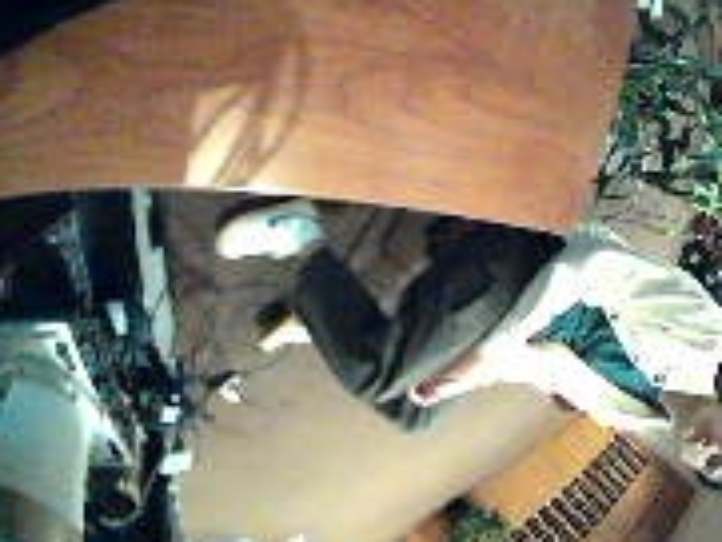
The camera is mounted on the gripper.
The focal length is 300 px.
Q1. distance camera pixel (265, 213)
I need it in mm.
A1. I'd estimate 810 mm.

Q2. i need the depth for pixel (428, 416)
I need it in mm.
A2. That's 783 mm.

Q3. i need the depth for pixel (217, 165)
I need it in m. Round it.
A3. Close to 0.14 m.

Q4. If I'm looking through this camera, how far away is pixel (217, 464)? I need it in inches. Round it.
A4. That's 52 in.

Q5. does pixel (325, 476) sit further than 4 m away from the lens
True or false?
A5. false

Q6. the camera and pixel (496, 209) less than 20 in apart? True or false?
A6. true

